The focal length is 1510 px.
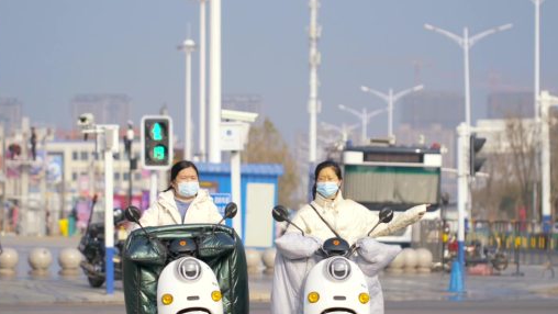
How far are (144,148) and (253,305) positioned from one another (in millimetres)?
3458

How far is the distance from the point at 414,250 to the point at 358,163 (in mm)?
3076

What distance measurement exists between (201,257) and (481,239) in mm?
41743

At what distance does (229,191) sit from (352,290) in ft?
92.7

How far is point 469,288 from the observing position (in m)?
33.9

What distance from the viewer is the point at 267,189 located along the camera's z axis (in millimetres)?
42433

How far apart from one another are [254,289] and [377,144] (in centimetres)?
1537

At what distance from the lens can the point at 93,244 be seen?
3083 centimetres

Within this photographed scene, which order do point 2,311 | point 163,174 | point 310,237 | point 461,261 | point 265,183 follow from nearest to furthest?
point 310,237 < point 2,311 < point 461,261 < point 265,183 < point 163,174

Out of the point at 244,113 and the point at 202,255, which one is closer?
the point at 202,255

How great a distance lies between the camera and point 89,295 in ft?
92.8

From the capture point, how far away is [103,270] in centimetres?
3061

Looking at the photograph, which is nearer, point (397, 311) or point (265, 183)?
point (397, 311)

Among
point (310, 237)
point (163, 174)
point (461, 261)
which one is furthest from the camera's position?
point (163, 174)

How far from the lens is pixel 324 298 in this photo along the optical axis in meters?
11.3

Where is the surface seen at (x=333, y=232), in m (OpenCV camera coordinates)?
(0.43, 0.60, 12.08)

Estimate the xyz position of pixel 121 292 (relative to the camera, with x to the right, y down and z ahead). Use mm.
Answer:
(-3067, 2640, 29413)

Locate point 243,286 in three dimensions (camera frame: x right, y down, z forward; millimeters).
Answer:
(-289, 1046, 12248)

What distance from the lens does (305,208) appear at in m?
12.3

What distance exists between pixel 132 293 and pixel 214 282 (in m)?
0.82

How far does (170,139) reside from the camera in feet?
87.4

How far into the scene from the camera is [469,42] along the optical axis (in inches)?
2737

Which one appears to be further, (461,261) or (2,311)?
(461,261)
